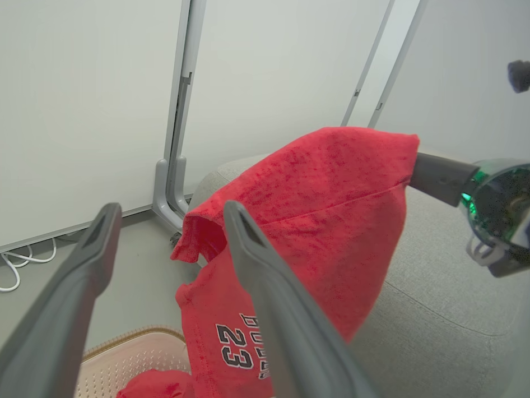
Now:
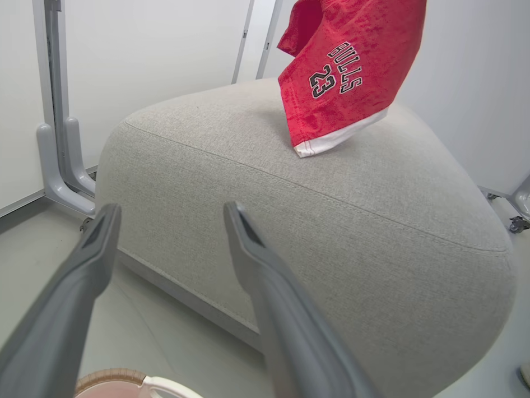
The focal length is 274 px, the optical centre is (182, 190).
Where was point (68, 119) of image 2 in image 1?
[179, 157]
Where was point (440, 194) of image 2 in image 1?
[448, 276]
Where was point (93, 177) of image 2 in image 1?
[188, 202]
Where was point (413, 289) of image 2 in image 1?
[395, 341]
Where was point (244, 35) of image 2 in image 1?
[356, 93]
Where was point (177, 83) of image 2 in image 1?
[276, 134]
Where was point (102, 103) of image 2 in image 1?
[207, 147]
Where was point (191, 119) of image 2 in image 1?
hidden
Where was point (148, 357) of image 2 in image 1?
hidden
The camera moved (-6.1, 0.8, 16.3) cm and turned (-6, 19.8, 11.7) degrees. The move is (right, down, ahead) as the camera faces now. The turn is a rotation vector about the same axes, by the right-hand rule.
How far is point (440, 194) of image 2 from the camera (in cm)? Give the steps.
Match in image 1: (448, 276)
Lens distortion: too large to triangulate
Estimated depth: about 29.3 cm
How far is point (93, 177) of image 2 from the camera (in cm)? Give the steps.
Match in image 1: (188, 202)
Lens distortion: small
Without the rotation = (188, 202) rotated by (6, -19.8, -11.7) degrees = (90, 182)
Parallax in y = 182 - 177 = 5 px, too small to triangulate
Estimated depth: about 84.7 cm
